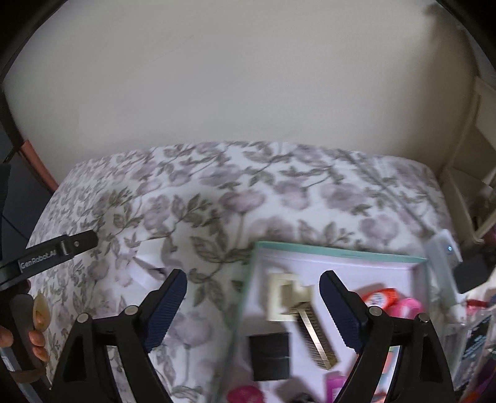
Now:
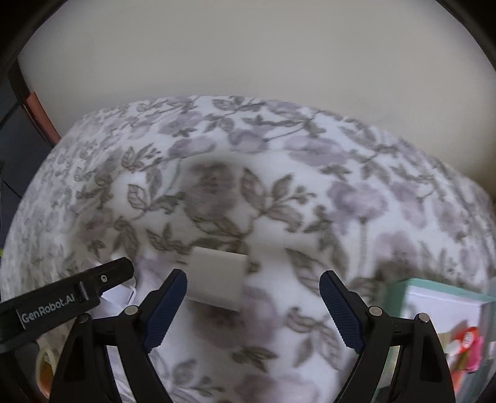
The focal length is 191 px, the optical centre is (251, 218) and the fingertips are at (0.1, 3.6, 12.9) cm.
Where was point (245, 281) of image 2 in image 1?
[169, 256]
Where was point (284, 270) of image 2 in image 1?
[189, 248]
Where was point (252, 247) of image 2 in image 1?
[174, 238]
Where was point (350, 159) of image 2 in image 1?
[243, 174]
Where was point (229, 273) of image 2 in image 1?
[157, 250]
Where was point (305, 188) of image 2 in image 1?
[206, 200]
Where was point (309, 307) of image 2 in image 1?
[203, 268]
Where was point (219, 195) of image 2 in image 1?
[160, 213]
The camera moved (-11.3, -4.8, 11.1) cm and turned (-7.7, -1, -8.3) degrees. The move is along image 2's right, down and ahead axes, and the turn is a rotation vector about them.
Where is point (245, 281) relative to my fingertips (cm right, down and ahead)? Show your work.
Match in image 1: (169, 256)
Lens distortion: too large to triangulate
Estimated depth ≈ 14.9 cm
Right of the camera ≈ -0.5 cm
Down from the camera ≈ 5.1 cm
From the fingertips = (right, down, depth) - fingertips = (-0.5, 5.1, 14.9) - (0.1, 3.6, 12.9) = (-0.6, 1.5, 2.0) cm
Would the fingertips close on that exact spot? no
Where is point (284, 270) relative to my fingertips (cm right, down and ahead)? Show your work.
Match in image 1: (189, 248)
Lens distortion: small
With the camera's turn undone = (189, 248) rotated by (7.7, 1, 8.3) degrees = (191, 213)
Parallax in x = 191 - 284 = -93 px
Pixels from centre = 191 - 251 = -60 px
Depth = (focal length × move right - pixels from centre × move ahead) / parallax = (191 × (-11.3) - (-60) × 11.1) / (-93) = (-2158.3 - (-666)) / (-93) = -1492.3 / (-93) = 16.0 cm
Right of the camera = (x - centre x) × depth / focal length = (284 - 251) × 16.0 / 191 = 2.8 cm
Down from the camera = (y - centre y) × depth / focal length = (270 - 218) × 16.0 / 191 = 4.4 cm
From the fingertips = (right, down, depth) - fingertips = (2.8, 4.4, 16.0) - (0.1, 3.6, 12.9) = (2.7, 0.8, 3.1) cm
Would the fingertips close on that exact spot? no
